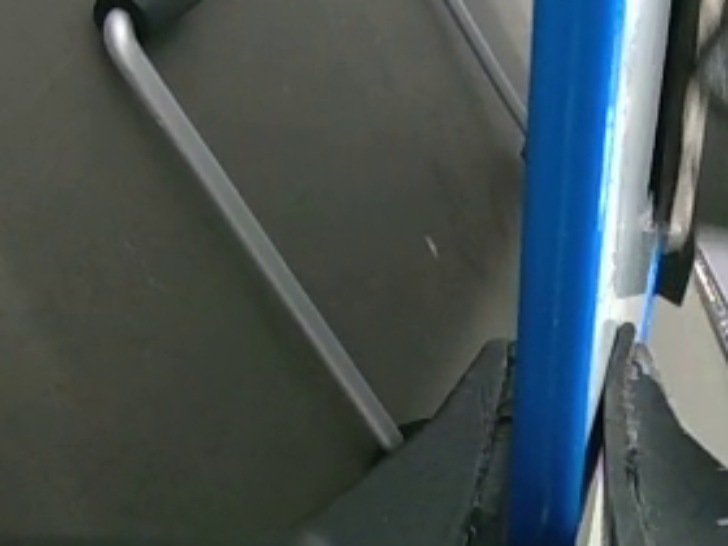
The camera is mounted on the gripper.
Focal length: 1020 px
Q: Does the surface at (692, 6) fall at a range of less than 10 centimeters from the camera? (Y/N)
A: N.
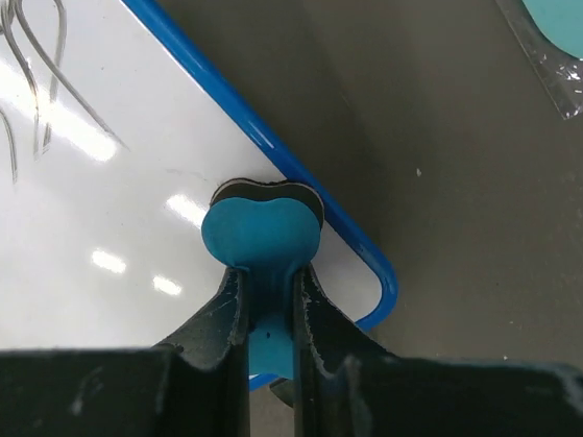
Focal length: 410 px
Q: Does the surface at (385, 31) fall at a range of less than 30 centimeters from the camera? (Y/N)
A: Y.
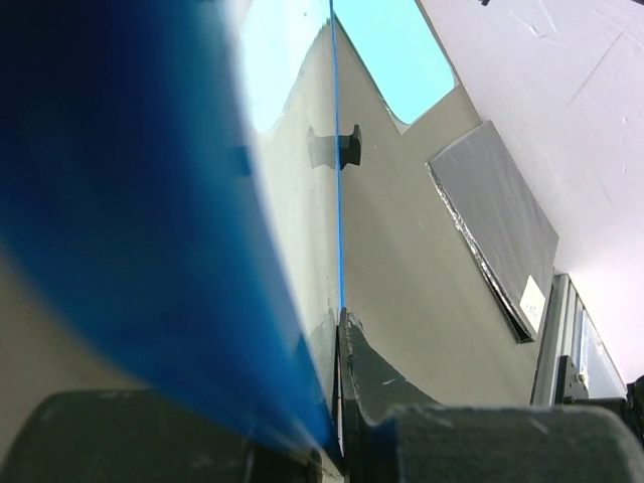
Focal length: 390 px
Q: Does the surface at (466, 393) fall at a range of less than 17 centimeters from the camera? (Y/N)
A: N.
